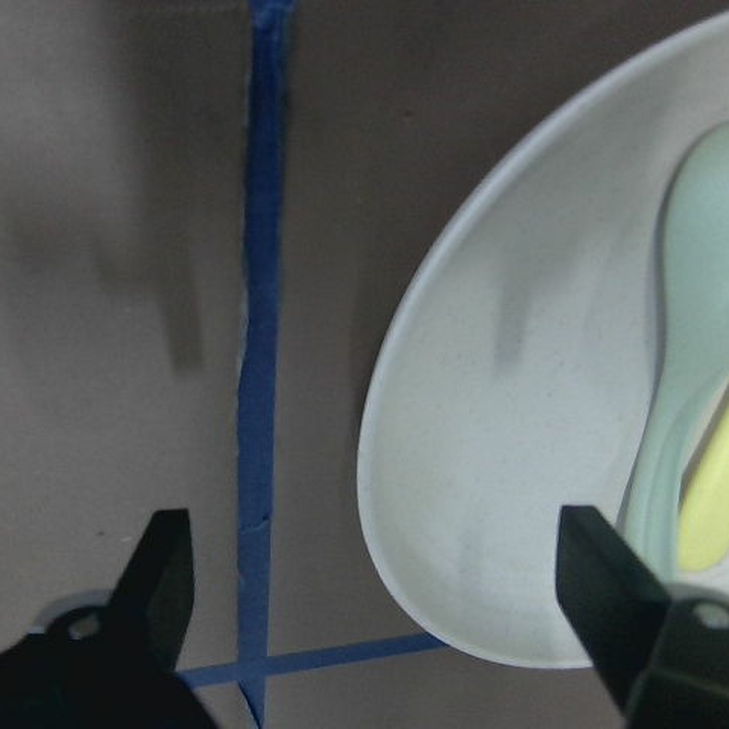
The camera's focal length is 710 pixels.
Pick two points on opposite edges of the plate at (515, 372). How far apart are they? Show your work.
Physical size ≈ 16.2 cm
Opposite edges: (433, 632), (675, 35)
Size in the image = √((675 - 433)² + (632 - 35)²) = 644 px
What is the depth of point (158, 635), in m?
0.116
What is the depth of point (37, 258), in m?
0.156
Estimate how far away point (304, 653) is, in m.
0.242
